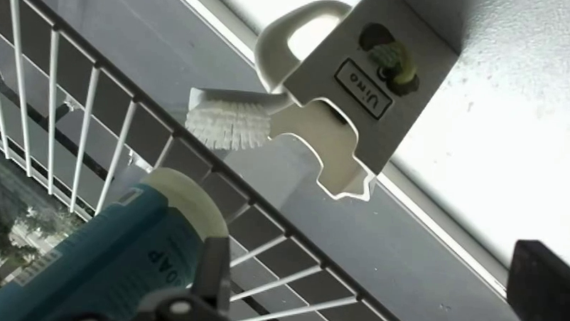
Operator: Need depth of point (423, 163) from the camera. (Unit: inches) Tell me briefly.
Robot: Looks like 26.6 inches.
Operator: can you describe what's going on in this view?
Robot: the camera is looking at a white wire rack with a blue-green bottle near it, tilted at an angle. next to that there's a white-bristled brush and a pale box-like item with a label and a picture on it. the upper right is very bright, and dark gripper parts show at the edges.
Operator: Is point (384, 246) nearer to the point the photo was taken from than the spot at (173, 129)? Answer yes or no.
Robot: no
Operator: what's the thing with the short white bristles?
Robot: a scrubbing brush
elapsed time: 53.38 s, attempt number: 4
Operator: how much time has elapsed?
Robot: 53.38 s
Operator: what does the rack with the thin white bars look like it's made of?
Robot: it looks like coated metal wire.
